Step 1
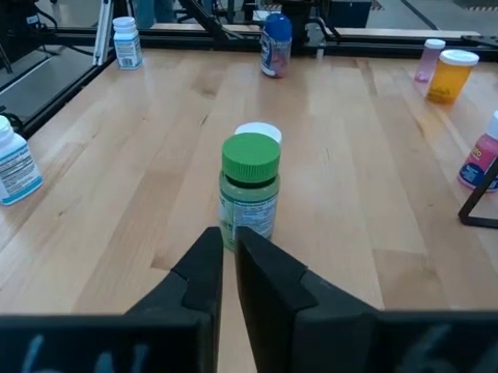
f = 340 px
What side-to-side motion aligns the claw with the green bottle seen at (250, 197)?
Right 1.0 in
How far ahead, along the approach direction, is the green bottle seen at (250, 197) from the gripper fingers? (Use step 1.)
5.3 in
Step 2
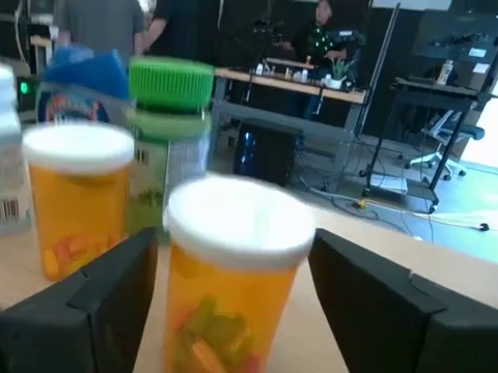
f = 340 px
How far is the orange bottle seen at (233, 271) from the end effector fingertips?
0.9 in
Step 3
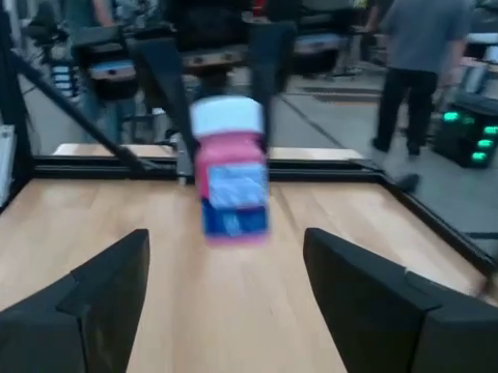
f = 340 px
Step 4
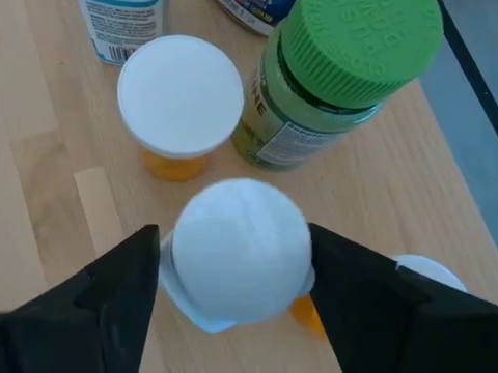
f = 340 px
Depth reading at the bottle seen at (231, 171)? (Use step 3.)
6.3 in
